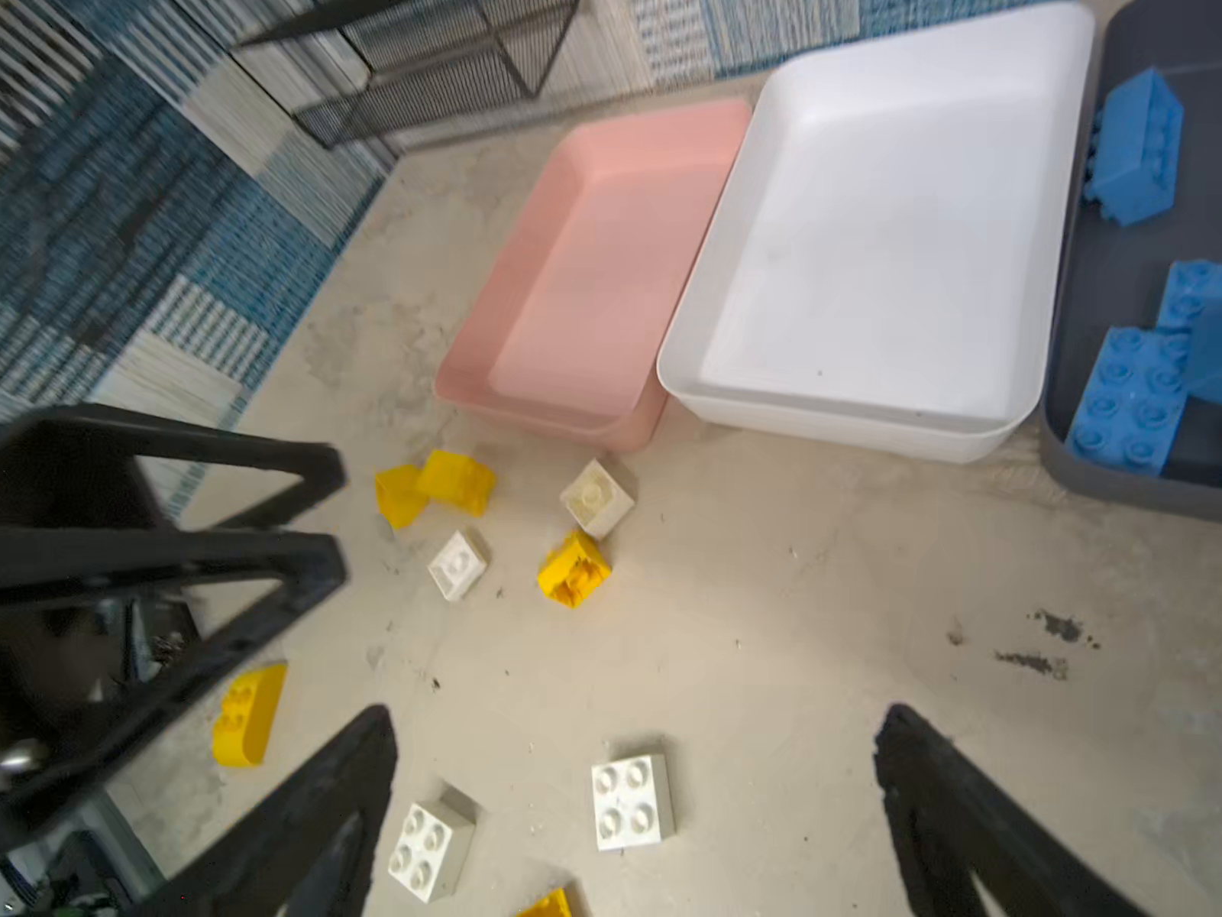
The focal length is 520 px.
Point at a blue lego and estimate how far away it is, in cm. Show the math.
Pixel: (1141, 119)
Edge pixels: (1091, 142), (1178, 151)
Span in pixels = √((1178 - 1091)² + (151 - 142)²) = 87 px
Real span ≈ 4.1 cm
Distance = focal length · real span / span in pixels = 520 · 4.1 / 87 = 24.5 cm
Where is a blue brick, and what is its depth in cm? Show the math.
Pixel: (1136, 396)
Edge pixels: (1111, 466), (1156, 331)
Span in pixels = √((1156 - 1111)² + (466 - 331)²) = 142 px
Real span ≈ 6.2 cm
Distance = focal length · real span / span in pixels = 520 · 6.2 / 142 = 22.7 cm
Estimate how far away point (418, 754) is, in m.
0.312
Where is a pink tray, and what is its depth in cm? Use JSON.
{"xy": [550, 361], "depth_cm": 40.7}
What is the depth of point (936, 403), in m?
0.269
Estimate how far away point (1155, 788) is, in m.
0.184
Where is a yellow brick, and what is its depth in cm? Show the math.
Pixel: (576, 568)
Edge pixels: (548, 595), (597, 547)
Span in pixels = √((597 - 548)² + (595 - 547)²) = 69 px
Real span ≈ 3.6 cm
Distance = focal length · real span / span in pixels = 520 · 3.6 / 69 = 27.1 cm
